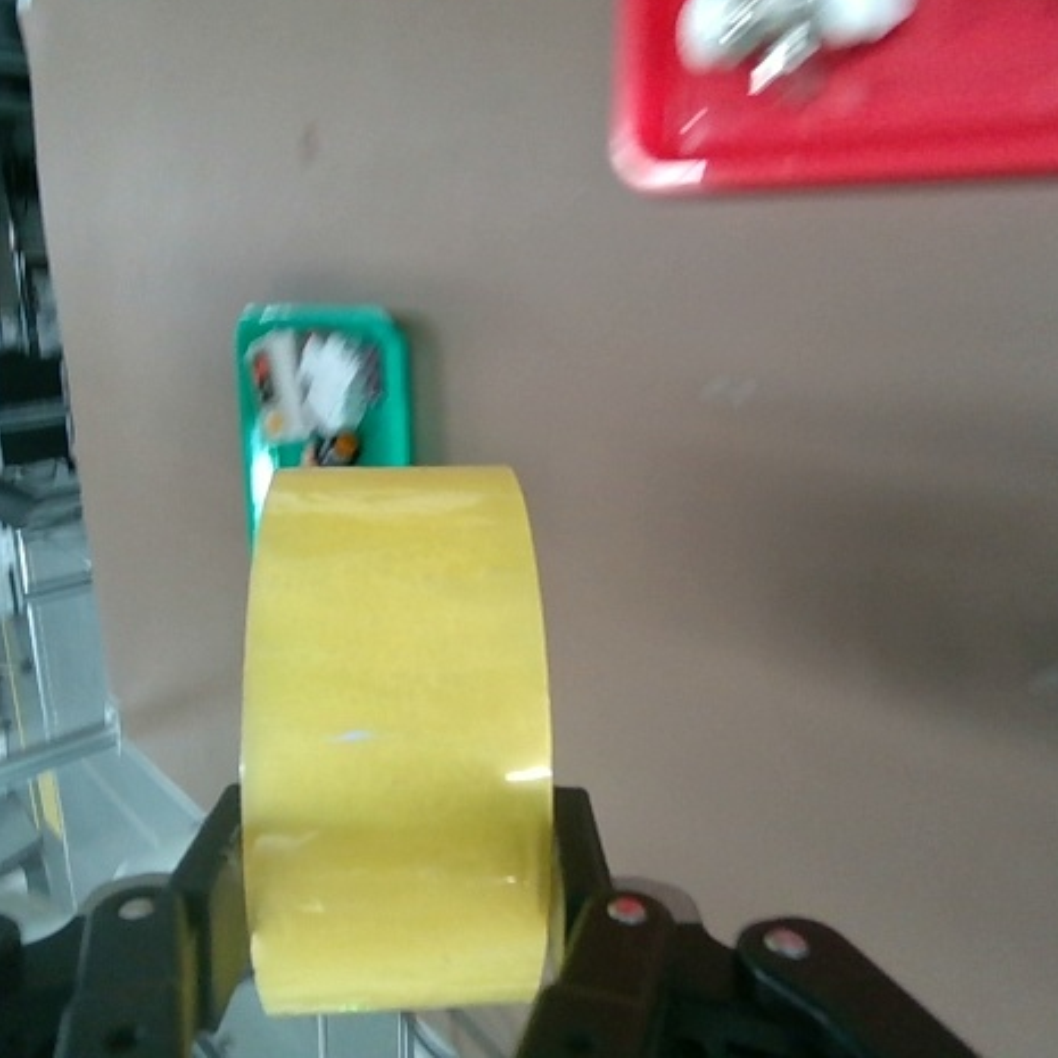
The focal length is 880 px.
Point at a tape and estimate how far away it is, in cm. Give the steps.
Position in the image: (397, 692)
Edge pixels: (391, 470), (401, 1007)
Size in pixels = √((401 − 391)² + (1007 − 470)²) = 537 px
True size ≈ 9.6 cm
Depth = focal length × true size / size in pixels = 880 × 9.6 / 537 = 15.7 cm
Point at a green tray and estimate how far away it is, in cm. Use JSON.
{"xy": [385, 431], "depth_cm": 78.8}
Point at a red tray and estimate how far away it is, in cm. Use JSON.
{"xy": [1006, 78], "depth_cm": 40.5}
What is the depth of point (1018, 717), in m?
0.46
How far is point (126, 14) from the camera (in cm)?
101.9
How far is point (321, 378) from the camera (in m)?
0.80
